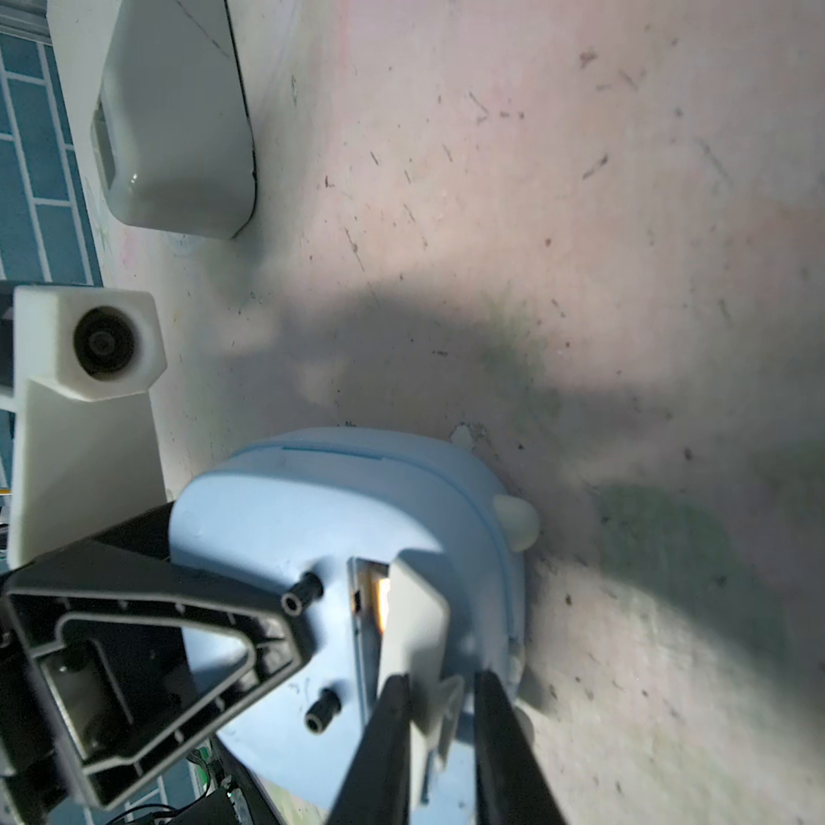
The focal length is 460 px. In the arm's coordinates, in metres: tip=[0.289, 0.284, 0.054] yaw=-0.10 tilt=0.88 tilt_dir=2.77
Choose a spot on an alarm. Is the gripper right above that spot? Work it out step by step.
Alarm: at (278, 513)
Going straight down, the gripper lands at: (436, 691)
Error right in the image: about -0.041 m
Error up in the image: about 0.026 m
Image right, in the arm's axes = (cos(yaw), sin(yaw)) = (cos(-0.10), sin(-0.10)) = (0.995, -0.100)
Image up, in the arm's axes = (-sin(yaw), cos(yaw)) = (0.100, 0.995)
Move = error right * image right + error up * image up = -0.041 * (0.995, -0.100) + 0.026 * (0.100, 0.995) = (-0.038, 0.030) m
Goal = tip + move = (0.289, 0.284) + (-0.038, 0.030) = (0.251, 0.314) m
Distance to move = sqrt((-0.038)^2 + 0.030^2) = 0.048 m
Lined up (within 0.02 m)? 0.048 >= 0.02, so no
